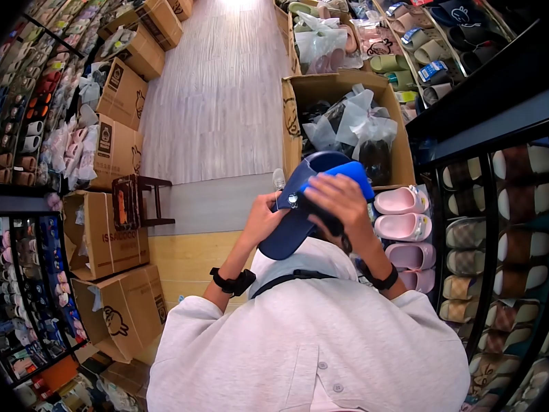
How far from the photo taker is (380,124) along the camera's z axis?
79.5 centimetres

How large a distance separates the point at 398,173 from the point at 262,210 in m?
0.697

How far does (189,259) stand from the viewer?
160.4cm

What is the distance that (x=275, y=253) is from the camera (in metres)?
0.477

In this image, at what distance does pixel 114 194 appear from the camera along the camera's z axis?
1.155 meters

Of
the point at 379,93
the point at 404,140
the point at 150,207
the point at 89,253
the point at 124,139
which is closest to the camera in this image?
the point at 404,140

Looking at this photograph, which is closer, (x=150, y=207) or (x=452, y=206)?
(x=452, y=206)

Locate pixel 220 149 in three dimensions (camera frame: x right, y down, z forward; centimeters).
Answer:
(-42.7, -44.6, 159.1)

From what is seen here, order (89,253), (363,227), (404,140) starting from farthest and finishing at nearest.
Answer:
(89,253) > (404,140) > (363,227)

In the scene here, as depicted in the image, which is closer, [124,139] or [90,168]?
[90,168]

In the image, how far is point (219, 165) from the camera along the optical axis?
1607 millimetres

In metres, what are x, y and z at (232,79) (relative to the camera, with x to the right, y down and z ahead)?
(-0.393, -1.163, 1.658)

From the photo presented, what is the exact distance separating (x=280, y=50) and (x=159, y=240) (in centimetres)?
209.5

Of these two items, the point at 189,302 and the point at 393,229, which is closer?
the point at 189,302

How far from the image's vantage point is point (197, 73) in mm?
1689

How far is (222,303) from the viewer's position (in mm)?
430

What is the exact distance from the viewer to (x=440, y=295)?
22.41 inches

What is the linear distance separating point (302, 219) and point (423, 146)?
77.8 centimetres

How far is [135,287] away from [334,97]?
1811 millimetres

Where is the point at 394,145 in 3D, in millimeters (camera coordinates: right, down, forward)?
(545, -277, 819)

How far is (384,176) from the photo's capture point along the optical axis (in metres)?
0.875

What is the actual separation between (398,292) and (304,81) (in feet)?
2.799

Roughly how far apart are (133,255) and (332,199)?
1665 millimetres
